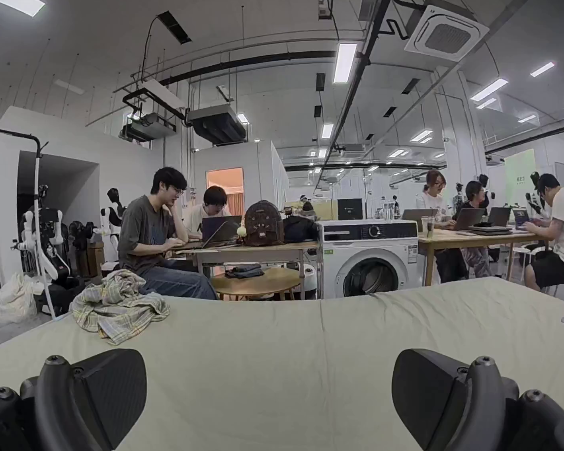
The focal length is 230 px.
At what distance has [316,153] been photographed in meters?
7.832

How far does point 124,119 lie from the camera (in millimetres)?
4587

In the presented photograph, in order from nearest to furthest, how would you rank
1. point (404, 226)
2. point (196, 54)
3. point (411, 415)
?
point (411, 415), point (404, 226), point (196, 54)

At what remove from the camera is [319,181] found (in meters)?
7.846

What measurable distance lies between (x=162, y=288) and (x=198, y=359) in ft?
3.103

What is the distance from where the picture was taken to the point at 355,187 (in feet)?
25.464

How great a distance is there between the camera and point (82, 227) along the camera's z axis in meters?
3.227

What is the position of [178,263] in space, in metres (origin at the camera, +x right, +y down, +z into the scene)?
(-0.745, 0.271, 1.497)

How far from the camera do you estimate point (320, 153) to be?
308.53 inches

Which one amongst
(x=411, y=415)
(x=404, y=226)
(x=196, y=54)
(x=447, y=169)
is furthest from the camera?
(x=447, y=169)

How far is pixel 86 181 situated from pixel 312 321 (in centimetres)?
534.3

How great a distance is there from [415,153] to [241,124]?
20.378 feet

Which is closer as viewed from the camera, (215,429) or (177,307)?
(215,429)

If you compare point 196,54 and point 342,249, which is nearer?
point 342,249

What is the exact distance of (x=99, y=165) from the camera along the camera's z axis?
3.631 m

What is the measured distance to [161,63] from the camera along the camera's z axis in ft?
13.281

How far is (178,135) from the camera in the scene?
5.512 metres

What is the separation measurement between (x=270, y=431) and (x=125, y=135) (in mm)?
6375

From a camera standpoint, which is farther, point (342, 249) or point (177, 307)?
point (342, 249)

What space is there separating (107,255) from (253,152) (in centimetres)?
454.1

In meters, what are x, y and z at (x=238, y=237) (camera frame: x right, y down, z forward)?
(-0.275, 0.073, 1.407)

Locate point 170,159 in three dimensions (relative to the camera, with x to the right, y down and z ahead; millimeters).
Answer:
(-3000, -1845, 5542)

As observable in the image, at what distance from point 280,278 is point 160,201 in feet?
3.443
